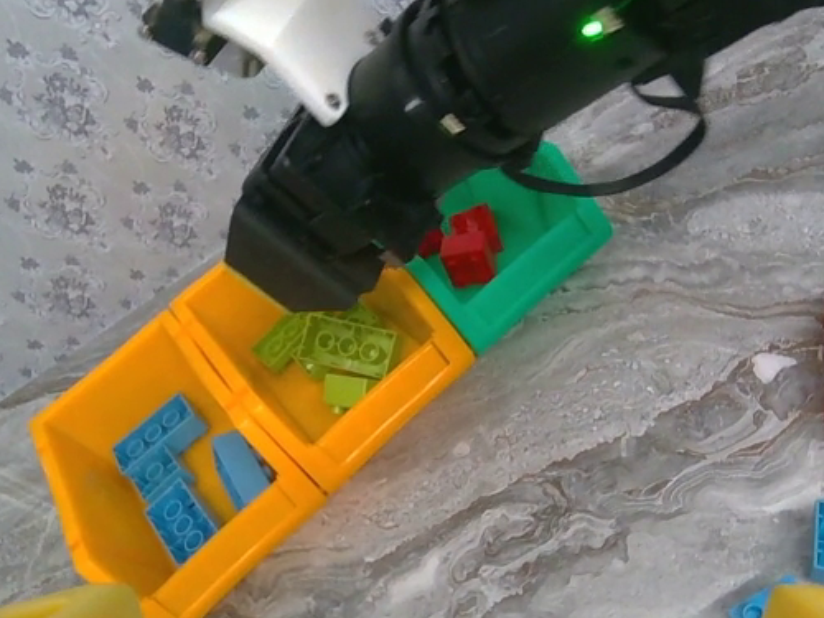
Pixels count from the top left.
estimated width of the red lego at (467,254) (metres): 0.035
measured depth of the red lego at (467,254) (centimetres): 43.7
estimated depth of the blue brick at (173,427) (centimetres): 45.9
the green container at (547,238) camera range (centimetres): 40.0
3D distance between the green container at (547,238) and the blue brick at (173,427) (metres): 0.290
